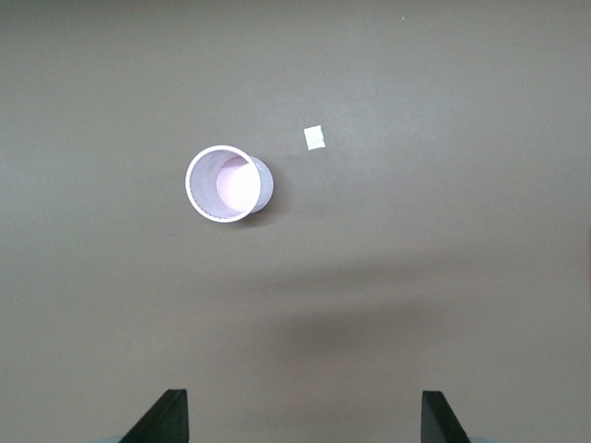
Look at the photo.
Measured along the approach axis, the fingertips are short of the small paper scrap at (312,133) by 403 millimeters.
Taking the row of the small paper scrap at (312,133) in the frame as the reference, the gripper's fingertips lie below it.
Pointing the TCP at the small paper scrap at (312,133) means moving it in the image up.
